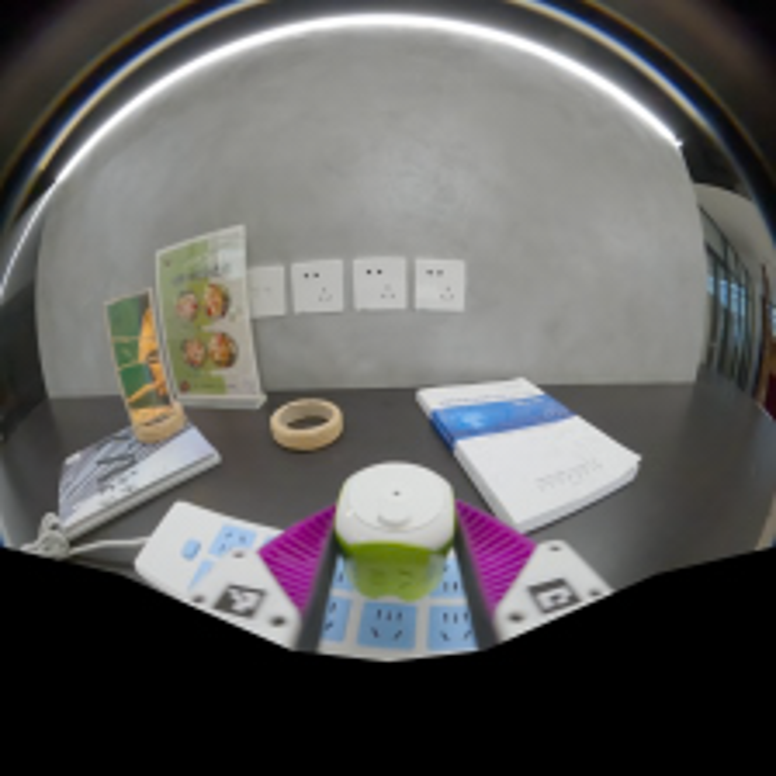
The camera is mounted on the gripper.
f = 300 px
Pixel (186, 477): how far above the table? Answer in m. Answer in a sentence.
Its height is 0.000 m.
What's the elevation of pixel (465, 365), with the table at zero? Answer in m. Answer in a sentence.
Its height is 0.042 m.
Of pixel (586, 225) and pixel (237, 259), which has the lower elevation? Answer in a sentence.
It's pixel (237, 259).
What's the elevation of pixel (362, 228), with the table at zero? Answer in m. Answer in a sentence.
Its height is 0.286 m.
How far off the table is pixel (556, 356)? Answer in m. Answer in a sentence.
Its height is 0.061 m.
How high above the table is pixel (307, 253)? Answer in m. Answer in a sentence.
It's 0.250 m up.
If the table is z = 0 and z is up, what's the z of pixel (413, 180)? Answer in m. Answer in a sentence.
It's 0.375 m up.
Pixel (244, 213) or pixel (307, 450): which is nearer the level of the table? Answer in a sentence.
Pixel (307, 450) is lower.
